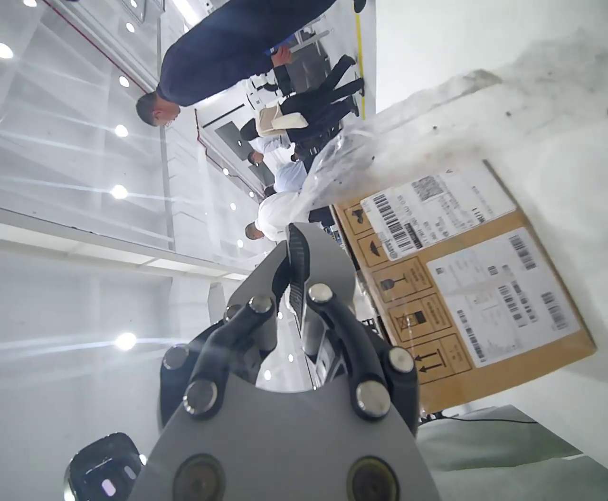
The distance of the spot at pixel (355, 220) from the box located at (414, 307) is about 0.1 meters.
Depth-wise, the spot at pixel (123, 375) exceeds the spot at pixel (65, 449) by 0.8 meters.
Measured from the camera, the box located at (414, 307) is 0.2 meters away.
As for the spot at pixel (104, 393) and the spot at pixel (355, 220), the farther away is the spot at pixel (104, 393).
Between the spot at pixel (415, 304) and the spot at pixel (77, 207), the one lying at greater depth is the spot at pixel (77, 207).
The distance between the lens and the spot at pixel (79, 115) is 3.4 meters.
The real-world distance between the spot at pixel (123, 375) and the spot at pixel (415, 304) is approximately 4.2 meters.
